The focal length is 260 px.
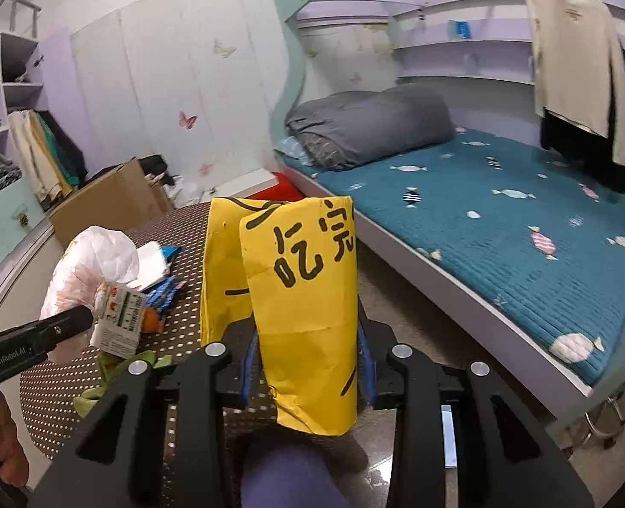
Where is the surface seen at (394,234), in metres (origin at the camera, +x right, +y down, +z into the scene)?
(0.256, -0.059, 0.794)

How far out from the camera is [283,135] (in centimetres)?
165.6

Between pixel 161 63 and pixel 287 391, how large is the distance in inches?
72.30

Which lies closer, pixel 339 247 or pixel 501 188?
pixel 339 247

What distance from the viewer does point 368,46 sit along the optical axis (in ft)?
5.02

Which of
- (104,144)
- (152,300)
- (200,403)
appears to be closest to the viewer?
(200,403)

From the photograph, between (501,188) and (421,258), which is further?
(501,188)

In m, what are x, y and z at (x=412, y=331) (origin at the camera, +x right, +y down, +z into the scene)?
(0.388, 0.309, 0.956)

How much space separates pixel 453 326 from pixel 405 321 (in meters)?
0.20

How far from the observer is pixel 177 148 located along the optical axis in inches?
56.97

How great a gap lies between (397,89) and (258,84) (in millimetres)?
893

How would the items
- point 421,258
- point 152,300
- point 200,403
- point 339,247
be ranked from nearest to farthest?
point 200,403
point 339,247
point 152,300
point 421,258

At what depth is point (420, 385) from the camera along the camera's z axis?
64 mm

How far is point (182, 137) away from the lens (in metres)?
1.43

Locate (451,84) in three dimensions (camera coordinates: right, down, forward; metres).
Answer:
(0.989, -1.168, 1.390)

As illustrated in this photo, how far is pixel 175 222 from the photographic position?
1.648ft

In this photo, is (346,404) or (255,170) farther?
(255,170)

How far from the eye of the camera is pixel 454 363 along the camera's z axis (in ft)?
2.60

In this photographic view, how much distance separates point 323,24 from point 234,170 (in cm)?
124.6

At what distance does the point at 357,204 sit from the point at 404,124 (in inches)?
24.55

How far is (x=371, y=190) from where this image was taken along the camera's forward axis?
1.03 m

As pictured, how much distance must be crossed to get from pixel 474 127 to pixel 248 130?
5.122 feet

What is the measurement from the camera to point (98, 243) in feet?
0.56
